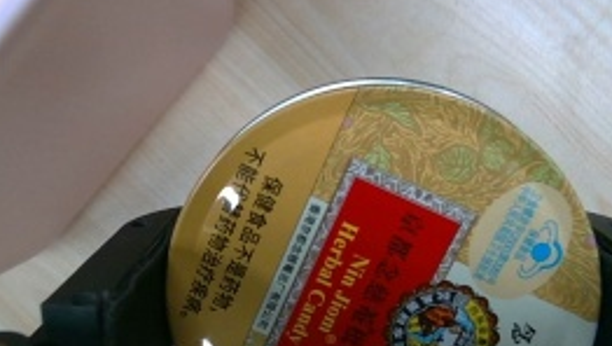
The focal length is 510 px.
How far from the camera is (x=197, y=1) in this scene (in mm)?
157

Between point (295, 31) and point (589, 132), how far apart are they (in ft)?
0.401

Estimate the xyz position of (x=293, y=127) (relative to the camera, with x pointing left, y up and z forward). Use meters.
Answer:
(0.002, 0.006, 0.068)

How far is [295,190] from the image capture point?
0.224 ft

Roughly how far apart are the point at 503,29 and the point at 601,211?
83mm

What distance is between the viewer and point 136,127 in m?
0.192

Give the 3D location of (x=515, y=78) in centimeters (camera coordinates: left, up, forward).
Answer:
(-8.2, 3.7, 19.7)

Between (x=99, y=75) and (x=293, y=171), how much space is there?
0.272ft

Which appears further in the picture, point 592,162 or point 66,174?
point 592,162

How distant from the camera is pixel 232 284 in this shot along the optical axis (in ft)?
0.235

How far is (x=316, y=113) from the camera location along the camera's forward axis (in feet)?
0.220

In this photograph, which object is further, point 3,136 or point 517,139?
point 3,136

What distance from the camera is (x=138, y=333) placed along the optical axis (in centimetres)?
7.0

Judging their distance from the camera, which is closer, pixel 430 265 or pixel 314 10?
pixel 430 265

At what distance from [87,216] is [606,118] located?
215 millimetres

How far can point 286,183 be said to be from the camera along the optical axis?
0.068 metres

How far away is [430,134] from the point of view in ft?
0.215

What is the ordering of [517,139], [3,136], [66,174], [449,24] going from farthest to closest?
[449,24] > [66,174] > [3,136] > [517,139]

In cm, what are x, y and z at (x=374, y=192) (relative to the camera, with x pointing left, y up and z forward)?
(-0.9, -0.3, 6.7)

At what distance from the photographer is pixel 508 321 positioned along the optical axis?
68mm

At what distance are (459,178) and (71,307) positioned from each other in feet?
0.168

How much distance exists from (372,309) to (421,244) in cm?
1.1

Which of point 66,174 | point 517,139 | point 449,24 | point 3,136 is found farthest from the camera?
point 449,24
